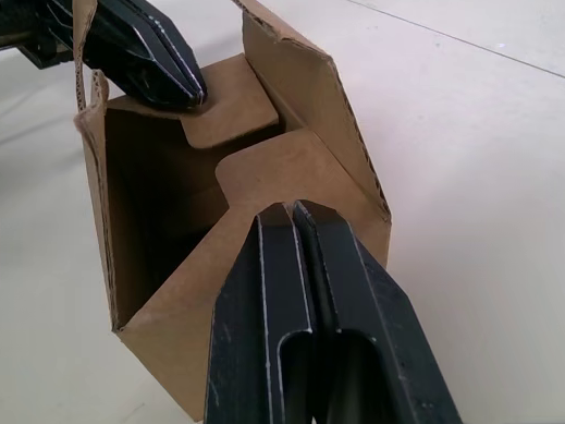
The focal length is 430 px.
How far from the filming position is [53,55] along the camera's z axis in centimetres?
16.5

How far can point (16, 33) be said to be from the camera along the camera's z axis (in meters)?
0.152

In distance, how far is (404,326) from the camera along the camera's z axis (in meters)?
0.064

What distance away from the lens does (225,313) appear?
0.211 feet

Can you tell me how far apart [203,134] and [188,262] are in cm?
5.8

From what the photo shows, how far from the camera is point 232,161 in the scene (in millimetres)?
127

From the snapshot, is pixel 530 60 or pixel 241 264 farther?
pixel 530 60

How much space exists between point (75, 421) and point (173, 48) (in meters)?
0.124

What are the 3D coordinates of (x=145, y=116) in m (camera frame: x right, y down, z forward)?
(-0.049, -0.034, 0.149)

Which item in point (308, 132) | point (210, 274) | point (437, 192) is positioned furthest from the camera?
point (437, 192)

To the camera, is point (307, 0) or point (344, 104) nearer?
point (344, 104)

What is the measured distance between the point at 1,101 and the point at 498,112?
0.295 meters

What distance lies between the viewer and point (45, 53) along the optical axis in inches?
6.45

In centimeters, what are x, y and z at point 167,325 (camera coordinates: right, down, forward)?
(-2.5, 2.5, 9.2)

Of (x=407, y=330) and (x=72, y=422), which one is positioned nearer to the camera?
(x=407, y=330)

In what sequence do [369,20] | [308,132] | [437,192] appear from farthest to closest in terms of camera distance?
[369,20]
[437,192]
[308,132]

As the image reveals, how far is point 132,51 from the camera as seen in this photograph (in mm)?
135

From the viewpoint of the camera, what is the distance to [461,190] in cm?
18.2

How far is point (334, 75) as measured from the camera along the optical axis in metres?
0.105

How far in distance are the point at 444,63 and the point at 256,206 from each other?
7.32 inches

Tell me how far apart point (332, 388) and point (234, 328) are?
0.057ft

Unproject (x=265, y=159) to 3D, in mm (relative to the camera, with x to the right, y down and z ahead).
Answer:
(-5, -15, 124)

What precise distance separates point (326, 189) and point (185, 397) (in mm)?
66
